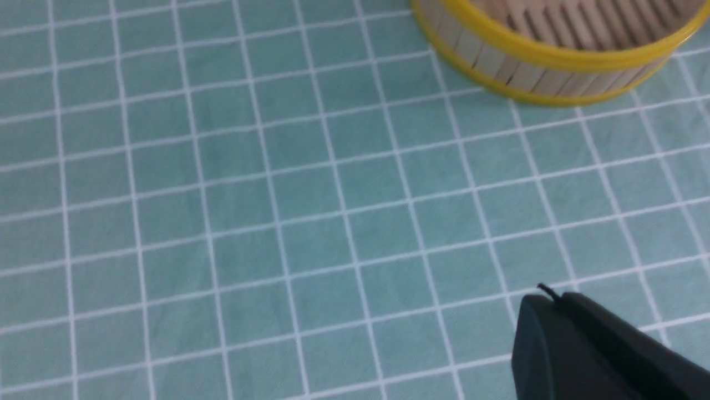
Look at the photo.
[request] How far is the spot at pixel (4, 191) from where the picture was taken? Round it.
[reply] 14 in
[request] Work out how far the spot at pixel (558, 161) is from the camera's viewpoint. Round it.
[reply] 15 in
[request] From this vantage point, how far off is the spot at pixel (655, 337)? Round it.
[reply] 13 in
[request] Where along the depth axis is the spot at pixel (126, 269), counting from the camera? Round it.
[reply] 14 in
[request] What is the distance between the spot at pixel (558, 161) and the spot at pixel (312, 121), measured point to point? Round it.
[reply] 7 in
